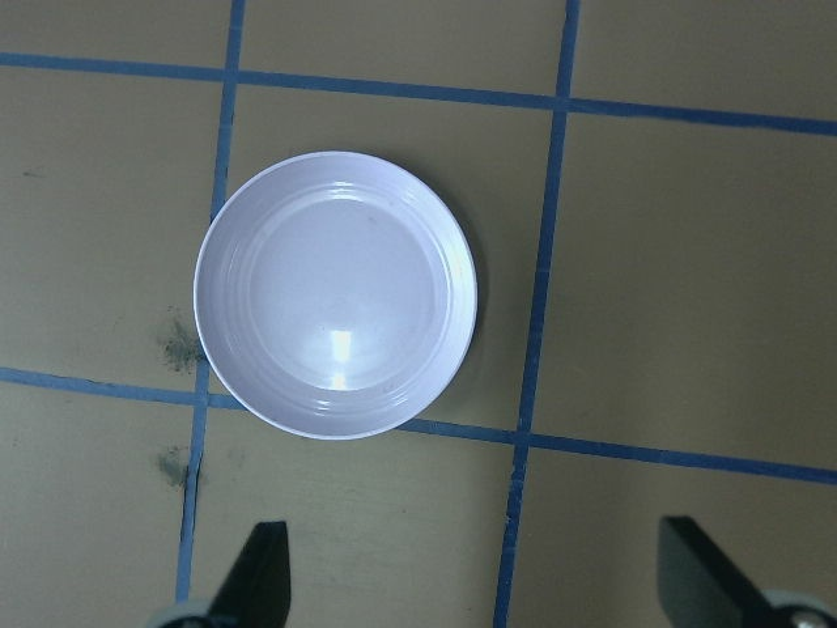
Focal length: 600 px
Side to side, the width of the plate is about 199 mm.
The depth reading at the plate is 441 mm.
